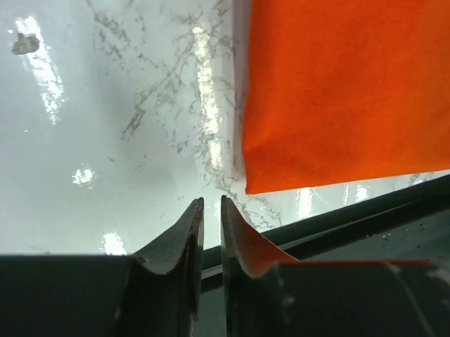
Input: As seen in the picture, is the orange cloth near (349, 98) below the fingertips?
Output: No.
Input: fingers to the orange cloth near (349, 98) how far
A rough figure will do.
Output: The fingertips are 10 centimetres from the orange cloth near (349, 98).
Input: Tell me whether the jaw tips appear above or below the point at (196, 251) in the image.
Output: In the image, the jaw tips are above the point at (196, 251).
